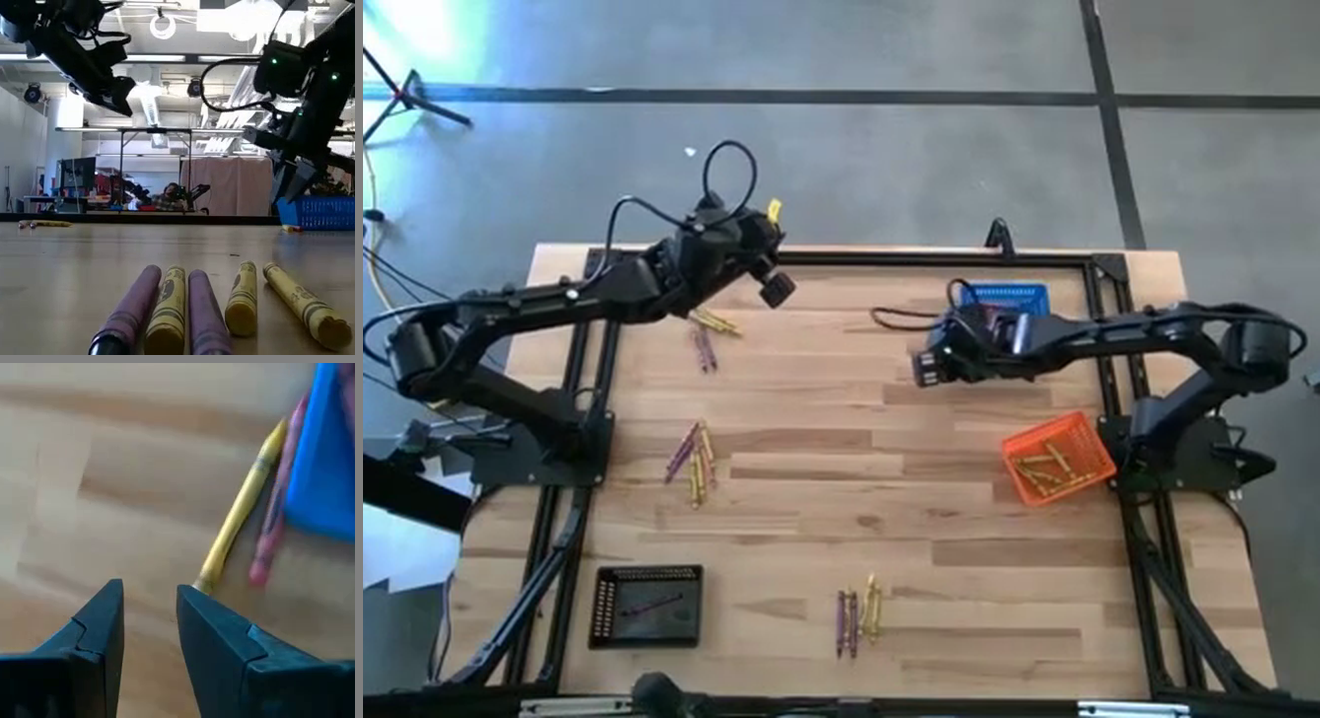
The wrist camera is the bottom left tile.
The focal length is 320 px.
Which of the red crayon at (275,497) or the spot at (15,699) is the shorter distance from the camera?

the spot at (15,699)

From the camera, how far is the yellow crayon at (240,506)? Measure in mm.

153mm

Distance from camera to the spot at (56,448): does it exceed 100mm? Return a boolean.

true

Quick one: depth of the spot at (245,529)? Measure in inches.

6.1in

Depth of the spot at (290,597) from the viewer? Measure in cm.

15.2cm

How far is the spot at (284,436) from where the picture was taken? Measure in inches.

6.2in

